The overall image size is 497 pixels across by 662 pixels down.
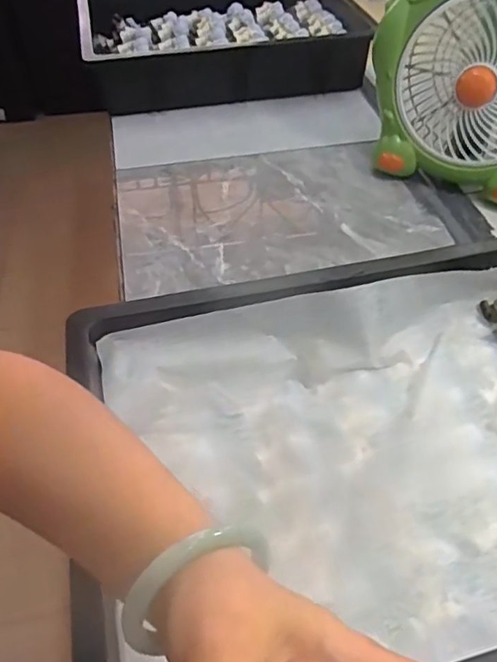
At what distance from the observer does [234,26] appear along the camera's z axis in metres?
0.932

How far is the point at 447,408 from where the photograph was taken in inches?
17.05

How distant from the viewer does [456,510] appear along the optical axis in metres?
0.377

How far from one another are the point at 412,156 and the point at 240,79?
31.0 centimetres

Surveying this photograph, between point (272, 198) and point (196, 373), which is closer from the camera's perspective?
point (196, 373)

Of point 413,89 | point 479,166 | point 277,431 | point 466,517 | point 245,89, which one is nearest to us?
point 466,517

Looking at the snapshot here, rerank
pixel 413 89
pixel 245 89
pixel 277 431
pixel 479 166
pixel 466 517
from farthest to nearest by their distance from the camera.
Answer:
pixel 245 89
pixel 413 89
pixel 479 166
pixel 277 431
pixel 466 517

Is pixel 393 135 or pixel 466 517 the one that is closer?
pixel 466 517

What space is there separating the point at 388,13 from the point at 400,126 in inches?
4.79

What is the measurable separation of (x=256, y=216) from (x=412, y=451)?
0.361 m

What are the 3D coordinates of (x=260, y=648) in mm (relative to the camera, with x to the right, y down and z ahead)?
(4, 99, 173)

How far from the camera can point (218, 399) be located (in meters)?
0.441

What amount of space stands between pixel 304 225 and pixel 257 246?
0.211 ft

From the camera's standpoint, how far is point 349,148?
0.766m

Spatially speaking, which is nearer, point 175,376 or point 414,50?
point 175,376

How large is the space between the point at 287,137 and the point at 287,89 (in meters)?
0.119

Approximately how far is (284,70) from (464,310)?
0.507 metres

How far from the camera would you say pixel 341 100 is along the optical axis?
859mm

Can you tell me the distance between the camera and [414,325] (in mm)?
484

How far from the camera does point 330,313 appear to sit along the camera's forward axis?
0.451 metres

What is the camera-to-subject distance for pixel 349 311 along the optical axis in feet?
1.471

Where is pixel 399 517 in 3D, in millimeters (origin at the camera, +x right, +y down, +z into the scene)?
(103, 125, 371)

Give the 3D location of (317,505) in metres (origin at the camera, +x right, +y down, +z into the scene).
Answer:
(0.049, 0.121, 0.385)
